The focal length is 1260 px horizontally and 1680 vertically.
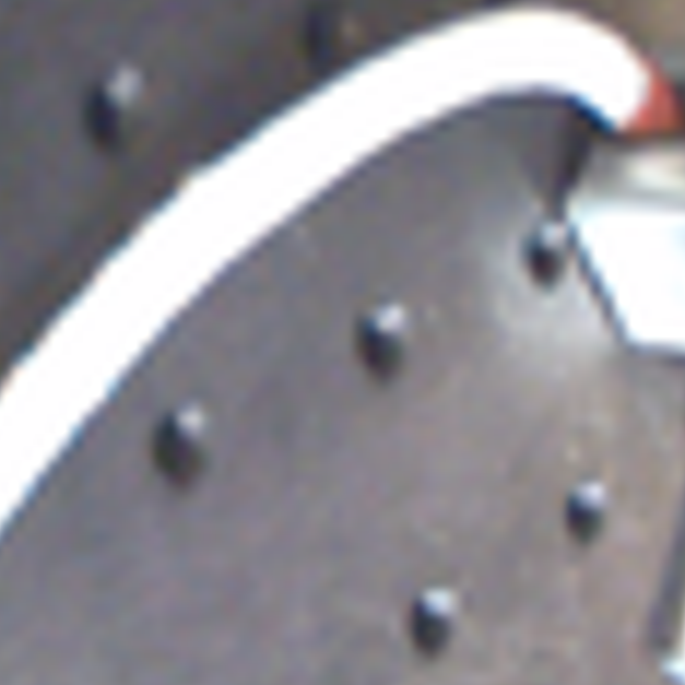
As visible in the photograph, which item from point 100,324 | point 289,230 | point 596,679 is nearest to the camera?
point 100,324

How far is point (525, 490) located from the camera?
14.2 cm

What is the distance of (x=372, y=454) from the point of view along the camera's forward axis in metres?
0.129

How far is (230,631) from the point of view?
0.120m

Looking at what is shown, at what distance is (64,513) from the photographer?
110mm

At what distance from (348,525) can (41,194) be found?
41 millimetres

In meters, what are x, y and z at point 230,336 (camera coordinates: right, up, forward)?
(-0.011, 0.000, 0.119)

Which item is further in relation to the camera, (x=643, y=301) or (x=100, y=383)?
(x=643, y=301)

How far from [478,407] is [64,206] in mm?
50

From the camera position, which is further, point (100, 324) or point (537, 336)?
point (537, 336)

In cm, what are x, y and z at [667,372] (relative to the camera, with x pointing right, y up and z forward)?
(4.1, -0.3, 15.5)

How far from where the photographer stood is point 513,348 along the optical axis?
5.51 inches

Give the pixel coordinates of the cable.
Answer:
[159,324]

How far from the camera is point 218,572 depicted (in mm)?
120

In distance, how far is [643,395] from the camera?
0.153 meters

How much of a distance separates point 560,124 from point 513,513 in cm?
3.4

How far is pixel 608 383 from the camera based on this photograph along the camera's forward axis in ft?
0.488

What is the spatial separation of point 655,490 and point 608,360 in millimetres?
16
